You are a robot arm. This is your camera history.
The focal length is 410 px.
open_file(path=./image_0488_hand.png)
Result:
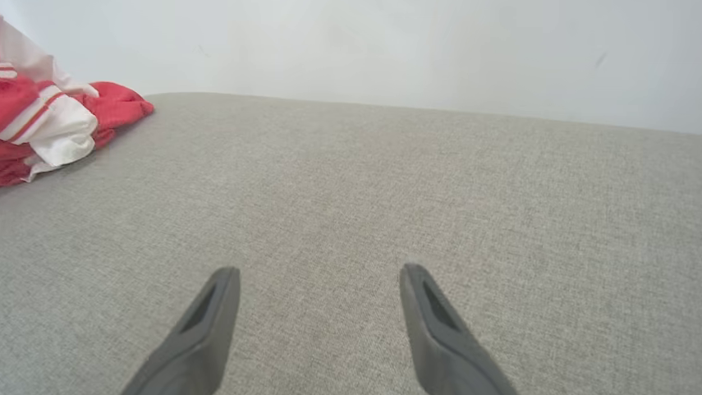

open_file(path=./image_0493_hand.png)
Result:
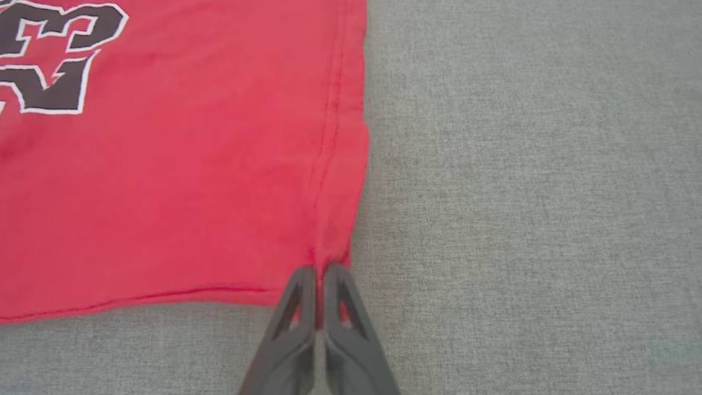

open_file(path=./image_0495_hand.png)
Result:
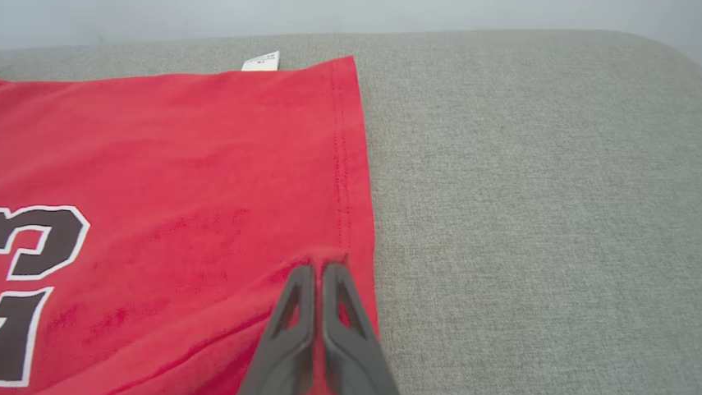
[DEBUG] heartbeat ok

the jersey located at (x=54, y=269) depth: 18.3 cm
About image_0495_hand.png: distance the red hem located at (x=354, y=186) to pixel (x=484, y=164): 7.9 cm
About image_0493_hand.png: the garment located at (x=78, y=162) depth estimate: 20.2 cm
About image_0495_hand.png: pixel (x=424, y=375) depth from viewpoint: 16.1 cm
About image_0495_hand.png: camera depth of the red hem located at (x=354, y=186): 22.2 cm
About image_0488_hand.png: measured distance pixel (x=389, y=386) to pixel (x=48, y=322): 18.8 cm
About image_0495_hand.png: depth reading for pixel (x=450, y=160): 24.4 cm
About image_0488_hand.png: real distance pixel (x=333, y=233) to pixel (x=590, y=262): 12.6 cm
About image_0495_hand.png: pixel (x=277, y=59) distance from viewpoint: 31.1 cm
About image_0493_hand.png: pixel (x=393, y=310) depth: 17.0 cm
